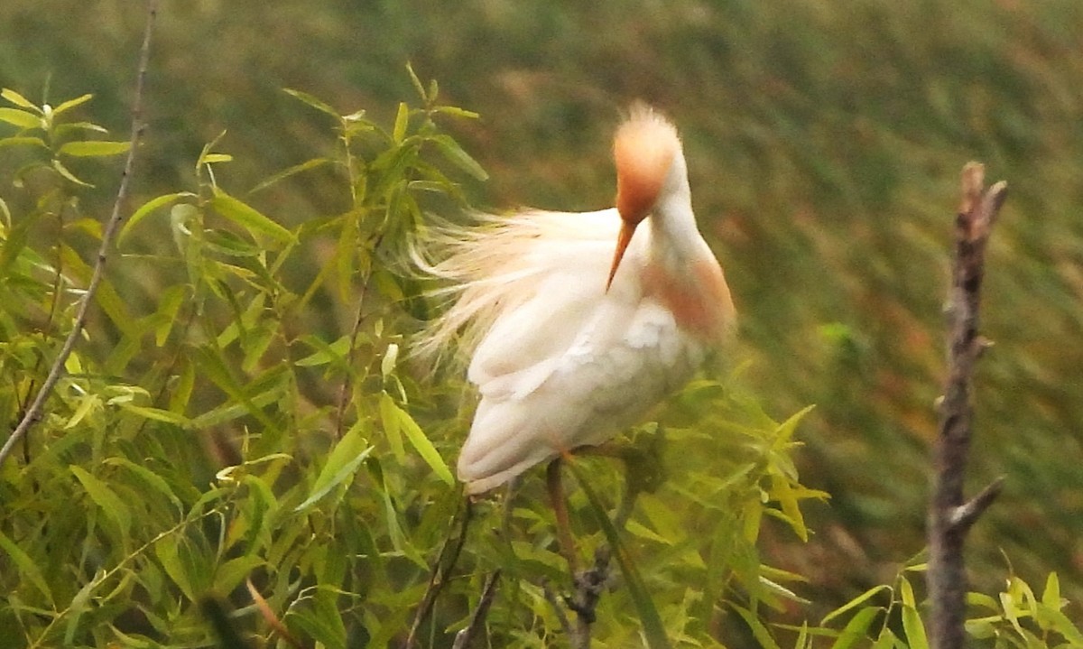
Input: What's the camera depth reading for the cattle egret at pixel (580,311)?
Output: About 154 cm
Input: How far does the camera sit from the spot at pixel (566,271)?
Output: About 157 cm
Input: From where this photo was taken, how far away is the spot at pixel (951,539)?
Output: About 113 cm
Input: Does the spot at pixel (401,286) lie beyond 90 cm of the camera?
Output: Yes
